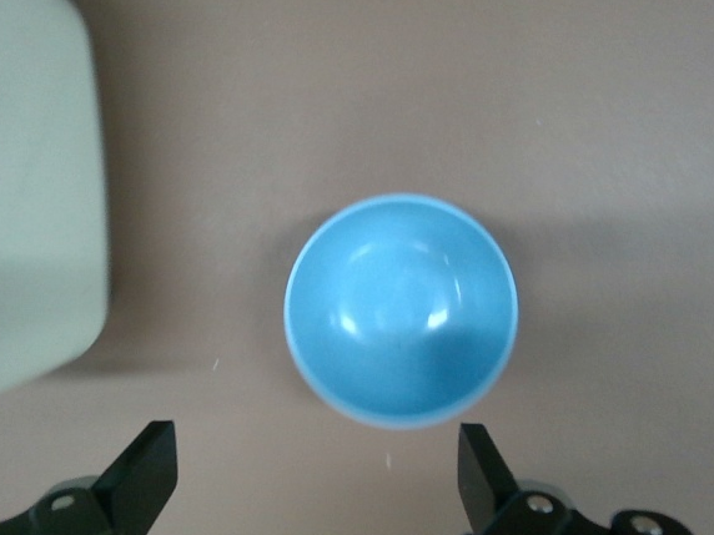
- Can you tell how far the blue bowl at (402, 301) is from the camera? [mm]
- 321 millimetres
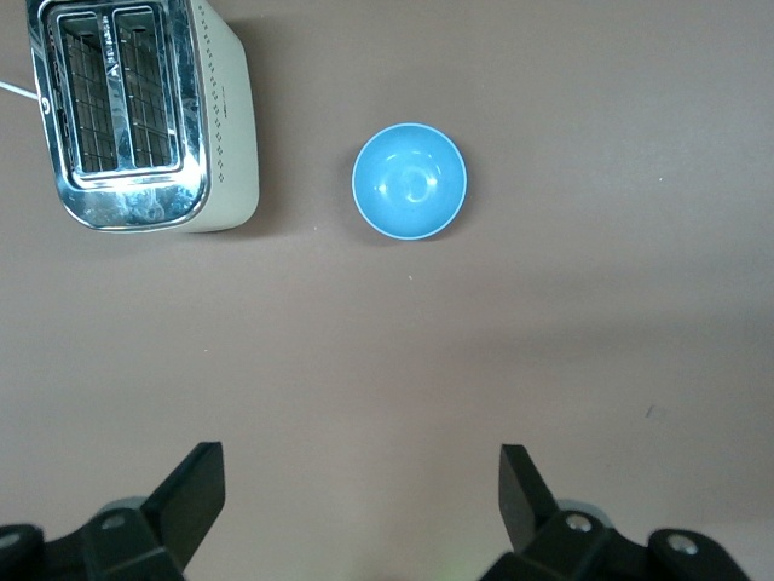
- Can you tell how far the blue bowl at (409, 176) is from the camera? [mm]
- 589 millimetres
